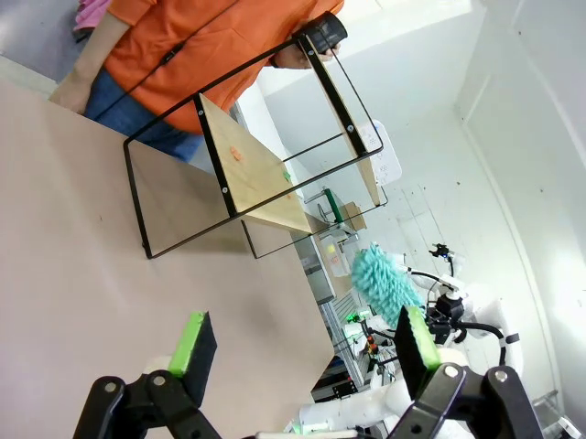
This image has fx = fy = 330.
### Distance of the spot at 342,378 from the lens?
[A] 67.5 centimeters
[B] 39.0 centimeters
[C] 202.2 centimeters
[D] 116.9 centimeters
C

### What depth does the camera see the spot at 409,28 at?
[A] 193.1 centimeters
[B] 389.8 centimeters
A

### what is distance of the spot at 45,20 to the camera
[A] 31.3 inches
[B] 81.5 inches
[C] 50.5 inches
C

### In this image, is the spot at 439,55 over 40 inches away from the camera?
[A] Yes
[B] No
A

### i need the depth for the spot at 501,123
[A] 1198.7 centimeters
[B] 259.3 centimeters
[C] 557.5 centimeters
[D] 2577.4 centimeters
B

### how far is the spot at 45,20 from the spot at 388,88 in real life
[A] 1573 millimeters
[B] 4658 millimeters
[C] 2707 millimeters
C

